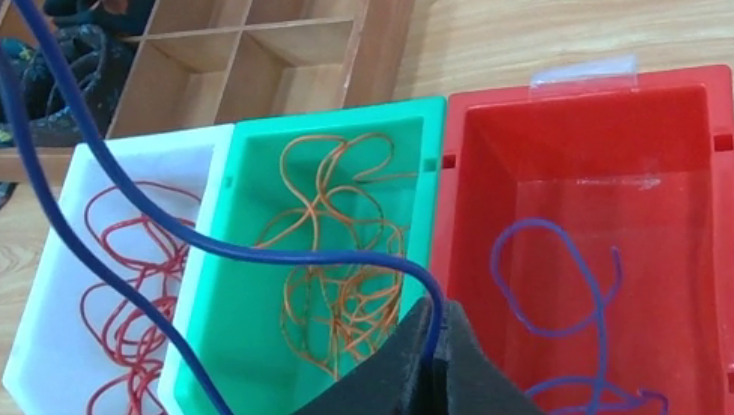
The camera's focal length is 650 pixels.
Quick one: the spot at x=197, y=333 or the spot at x=575, y=45, which is farther out from the camera?
The spot at x=575, y=45
So how far away from us is the spot at x=476, y=363 in this picture?
101 mm
If you measured from the camera, how much farther would the spot at x=80, y=388 be than the spot at x=485, y=382?
300 mm
Find the real distance, not the image one, between the spot at x=160, y=115 and the spot at x=575, y=45.
288 mm
What depth would a depth sensor at the camera report for the spot at x=160, y=115?
479 mm
Give me the depth of the spot at x=691, y=403.
262 mm
need distance the spot at x=485, y=382 to the spot at x=691, y=403
220 mm
